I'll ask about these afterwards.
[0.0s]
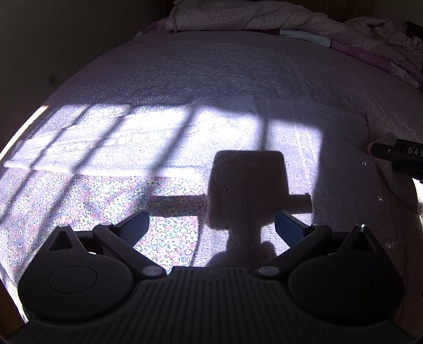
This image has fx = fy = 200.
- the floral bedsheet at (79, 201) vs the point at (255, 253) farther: The floral bedsheet at (79, 201).
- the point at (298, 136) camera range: 29 cm.
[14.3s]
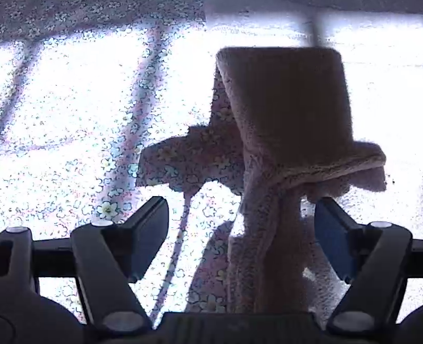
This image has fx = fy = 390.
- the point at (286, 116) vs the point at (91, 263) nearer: The point at (91, 263).
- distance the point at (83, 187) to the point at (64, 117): 6 cm.
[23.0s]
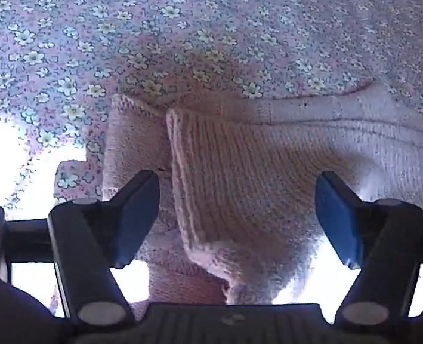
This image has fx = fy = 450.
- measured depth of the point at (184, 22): 29 cm.
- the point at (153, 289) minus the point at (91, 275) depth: 11 cm.
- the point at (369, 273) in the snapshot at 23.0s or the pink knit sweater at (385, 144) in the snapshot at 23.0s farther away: The pink knit sweater at (385, 144) in the snapshot at 23.0s.
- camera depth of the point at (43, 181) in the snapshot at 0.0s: 23 cm.
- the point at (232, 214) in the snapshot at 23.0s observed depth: 20 cm.
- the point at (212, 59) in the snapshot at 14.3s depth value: 27 cm.
